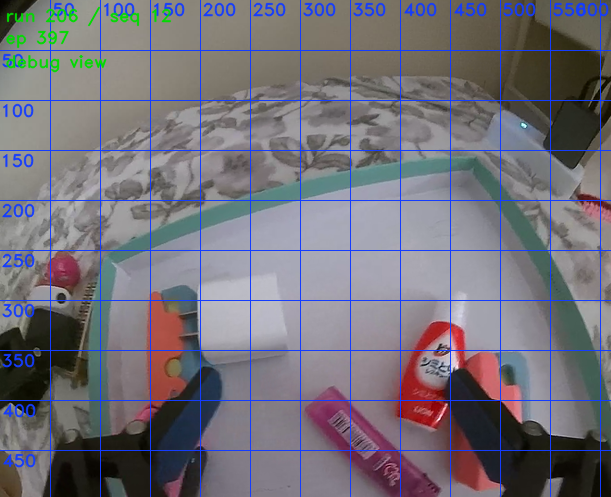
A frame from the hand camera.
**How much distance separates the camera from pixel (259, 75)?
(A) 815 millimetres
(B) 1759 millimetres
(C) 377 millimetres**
C

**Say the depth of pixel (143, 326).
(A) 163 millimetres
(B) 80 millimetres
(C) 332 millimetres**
A

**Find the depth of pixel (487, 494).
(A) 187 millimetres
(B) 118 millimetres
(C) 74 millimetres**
C

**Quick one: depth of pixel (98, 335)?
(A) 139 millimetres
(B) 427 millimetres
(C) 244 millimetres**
A

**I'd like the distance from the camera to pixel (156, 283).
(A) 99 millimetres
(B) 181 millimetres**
B

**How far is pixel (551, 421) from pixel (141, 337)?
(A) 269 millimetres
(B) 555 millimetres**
A

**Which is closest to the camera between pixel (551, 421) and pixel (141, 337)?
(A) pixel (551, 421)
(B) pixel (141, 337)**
A

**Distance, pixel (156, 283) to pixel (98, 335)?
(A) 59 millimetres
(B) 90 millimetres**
A

